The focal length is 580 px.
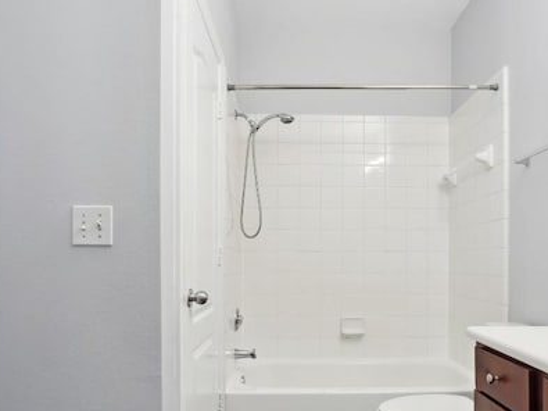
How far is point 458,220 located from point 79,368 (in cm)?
247

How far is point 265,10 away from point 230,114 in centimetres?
72

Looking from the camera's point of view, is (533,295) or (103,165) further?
(533,295)

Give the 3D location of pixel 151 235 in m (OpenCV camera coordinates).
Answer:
(-0.34, 0.08, 1.65)

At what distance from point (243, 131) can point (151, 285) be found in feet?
7.08

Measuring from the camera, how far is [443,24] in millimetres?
3653

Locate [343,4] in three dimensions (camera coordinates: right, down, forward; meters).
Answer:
(0.41, -1.16, 3.43)

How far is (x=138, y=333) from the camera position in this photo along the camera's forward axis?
165 centimetres

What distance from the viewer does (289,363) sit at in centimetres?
352

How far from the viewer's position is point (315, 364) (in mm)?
3523

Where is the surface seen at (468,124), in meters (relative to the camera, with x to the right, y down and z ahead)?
(1.11, -0.46, 3.29)

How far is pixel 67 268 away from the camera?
1674mm

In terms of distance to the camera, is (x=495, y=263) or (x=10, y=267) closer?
(x=10, y=267)

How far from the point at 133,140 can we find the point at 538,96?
1648 millimetres

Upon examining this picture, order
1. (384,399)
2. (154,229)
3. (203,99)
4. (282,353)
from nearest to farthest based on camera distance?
(154,229) < (203,99) < (384,399) < (282,353)

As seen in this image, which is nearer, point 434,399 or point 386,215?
point 434,399

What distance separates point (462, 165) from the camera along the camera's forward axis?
3363mm

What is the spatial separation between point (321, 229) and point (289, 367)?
87 cm

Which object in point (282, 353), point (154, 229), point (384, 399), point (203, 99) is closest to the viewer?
point (154, 229)

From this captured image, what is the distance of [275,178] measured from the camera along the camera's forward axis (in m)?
3.67

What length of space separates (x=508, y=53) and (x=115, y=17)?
73.3 inches

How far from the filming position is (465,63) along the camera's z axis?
3430mm

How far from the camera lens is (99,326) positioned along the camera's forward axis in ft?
5.45
